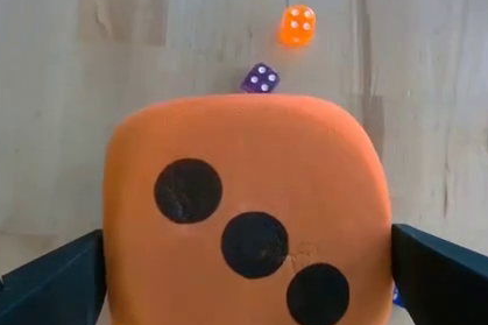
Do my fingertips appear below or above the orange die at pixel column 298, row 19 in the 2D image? below
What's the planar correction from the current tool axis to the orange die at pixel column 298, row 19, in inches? 1.0 inches right / 2.6 inches up
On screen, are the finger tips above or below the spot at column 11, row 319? above
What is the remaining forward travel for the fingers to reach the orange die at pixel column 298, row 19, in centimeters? 9.6 centimeters
